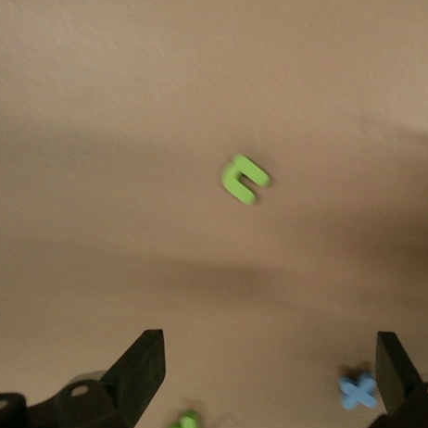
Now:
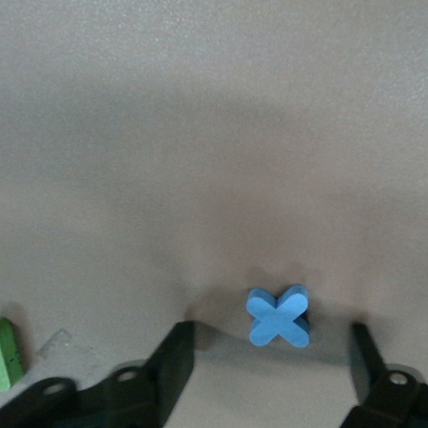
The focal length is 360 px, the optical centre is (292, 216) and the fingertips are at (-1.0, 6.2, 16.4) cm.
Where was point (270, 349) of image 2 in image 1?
[355, 411]
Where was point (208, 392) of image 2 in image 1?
out of view
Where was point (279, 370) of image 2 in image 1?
[357, 421]
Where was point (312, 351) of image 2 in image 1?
[378, 407]
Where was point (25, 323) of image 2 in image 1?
[204, 411]
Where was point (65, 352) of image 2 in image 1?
[229, 426]
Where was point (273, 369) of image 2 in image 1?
[357, 423]
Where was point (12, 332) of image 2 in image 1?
[198, 417]
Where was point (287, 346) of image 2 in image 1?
[364, 407]
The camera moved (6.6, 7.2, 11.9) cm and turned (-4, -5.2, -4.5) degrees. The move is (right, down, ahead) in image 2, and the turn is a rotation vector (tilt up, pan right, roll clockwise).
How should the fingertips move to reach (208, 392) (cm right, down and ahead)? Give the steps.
In image 1: out of view, so can't triangulate
Estimated depth ~ 16.0 cm
Right of the camera = (x - centre x) * depth / focal length = (208 - 292) * 16.0 / 360 = -3.7 cm
Down from the camera = (y - centre y) * depth / focal length = (392 - 216) * 16.0 / 360 = 7.8 cm
Offset = (right, down, depth) - fingertips = (-3.7, 7.8, 16.0) - (-1.0, 6.2, 16.4) = (-2.7, 1.6, -0.4) cm
Between the fingers? maybe
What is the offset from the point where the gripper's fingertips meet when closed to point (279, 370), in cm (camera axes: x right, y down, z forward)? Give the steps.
In image 1: (357, 421)
Lens distortion: small
Without the rotation = (357, 421) rotated by (4, 5.2, 4.5) degrees = (373, 398)
Disparity in x = 373 - 279 = 94 px
Pixels from centre = 373 - 292 = 81 px
Depth = (focal length * move right - pixels from centre * move ahead) / disparity = (360 * 6.6 - 81 * 11.9) / 94 = (2376 - 963.9) / 94 = 1412.1 / 94 = 15.0 cm
Right of the camera = (x - centre x) * depth / focal length = (279 - 292) * 15.0 / 360 = -0.5 cm
Down from the camera = (y - centre y) * depth / focal length = (370 - 216) * 15.0 / 360 = 6.4 cm
Offset = (right, down, depth) - fingertips = (-0.5, 6.4, 15.0) - (-1.0, 6.2, 16.4) = (0.5, 0.2, -1.4) cm
Between the fingers? yes
